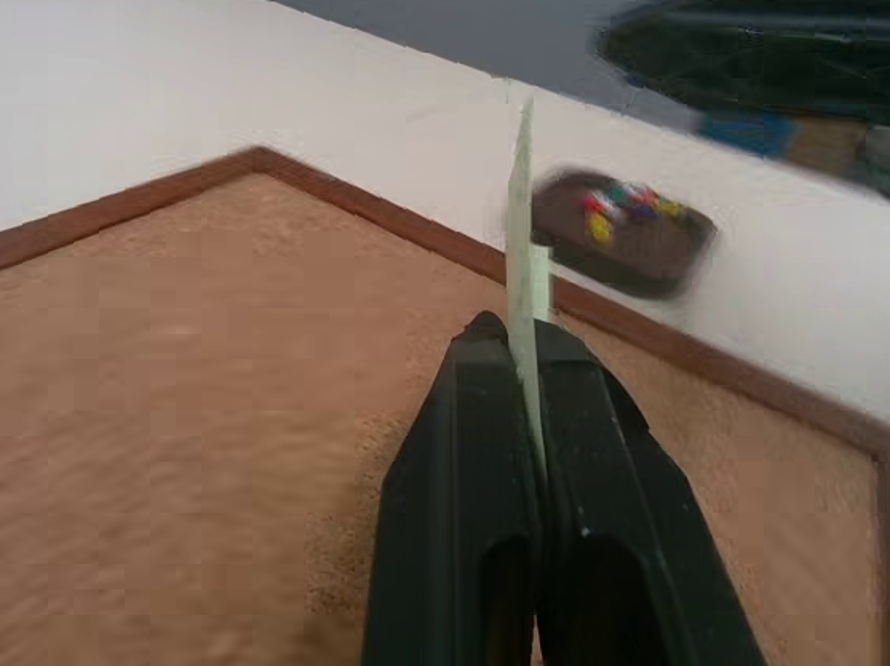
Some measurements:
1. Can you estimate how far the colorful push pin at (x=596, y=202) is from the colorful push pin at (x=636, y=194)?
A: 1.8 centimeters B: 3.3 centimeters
B
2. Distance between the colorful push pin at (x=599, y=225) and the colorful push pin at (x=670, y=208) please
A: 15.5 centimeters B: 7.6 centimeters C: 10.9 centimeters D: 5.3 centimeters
D
